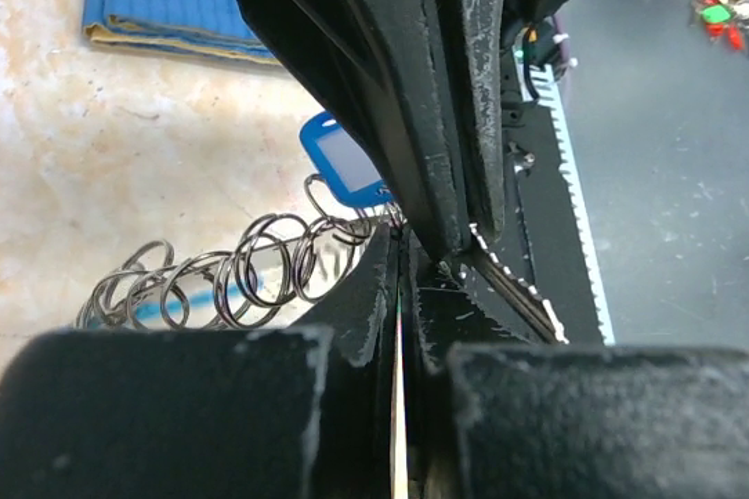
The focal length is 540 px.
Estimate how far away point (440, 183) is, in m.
0.10
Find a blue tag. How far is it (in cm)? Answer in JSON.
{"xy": [365, 181], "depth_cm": 15.3}
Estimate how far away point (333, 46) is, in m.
0.12
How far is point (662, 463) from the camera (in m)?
0.03
